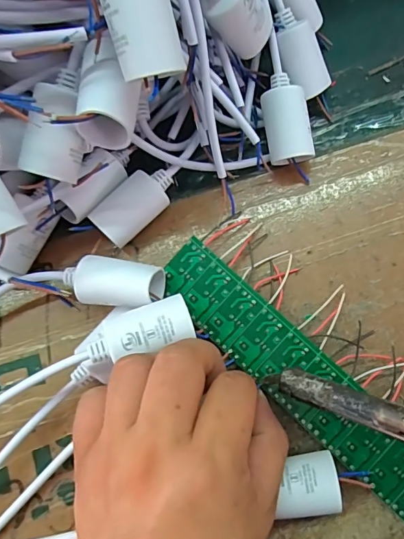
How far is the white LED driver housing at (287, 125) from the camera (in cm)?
28.1
